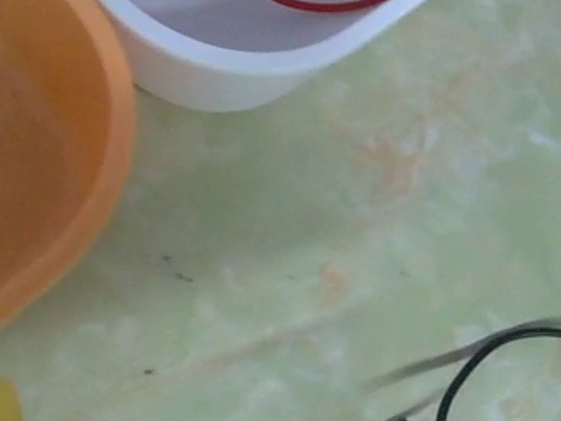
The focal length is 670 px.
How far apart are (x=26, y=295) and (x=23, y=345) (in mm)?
66

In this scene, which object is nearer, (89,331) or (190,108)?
(89,331)

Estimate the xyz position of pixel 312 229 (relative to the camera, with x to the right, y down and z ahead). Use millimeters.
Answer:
(11, 6, 232)

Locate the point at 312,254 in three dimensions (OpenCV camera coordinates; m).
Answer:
(0.011, 0.015, 0.230)

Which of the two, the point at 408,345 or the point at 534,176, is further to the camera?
the point at 534,176

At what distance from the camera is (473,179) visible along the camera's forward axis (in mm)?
252

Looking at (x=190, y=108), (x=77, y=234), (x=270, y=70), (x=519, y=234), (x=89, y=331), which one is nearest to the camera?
(x=77, y=234)

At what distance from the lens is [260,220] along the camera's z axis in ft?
0.747

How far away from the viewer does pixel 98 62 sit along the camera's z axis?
160mm

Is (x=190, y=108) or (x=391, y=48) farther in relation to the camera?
(x=391, y=48)

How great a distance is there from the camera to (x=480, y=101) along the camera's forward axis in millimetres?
261

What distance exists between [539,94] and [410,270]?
0.097m

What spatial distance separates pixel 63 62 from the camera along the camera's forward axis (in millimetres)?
182

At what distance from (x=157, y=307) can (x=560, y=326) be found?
147 millimetres

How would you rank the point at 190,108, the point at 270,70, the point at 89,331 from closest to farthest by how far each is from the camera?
the point at 270,70 → the point at 89,331 → the point at 190,108

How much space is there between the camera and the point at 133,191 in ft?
0.721

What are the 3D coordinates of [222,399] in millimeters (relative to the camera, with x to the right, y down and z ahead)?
(-18, 58, 212)

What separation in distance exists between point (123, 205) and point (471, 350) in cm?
12.9

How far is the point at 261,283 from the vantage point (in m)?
0.223

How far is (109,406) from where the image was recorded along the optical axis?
20.4cm

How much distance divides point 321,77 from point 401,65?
3.4 centimetres

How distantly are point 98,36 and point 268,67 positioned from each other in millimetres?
42

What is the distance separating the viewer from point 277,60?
17.0 centimetres
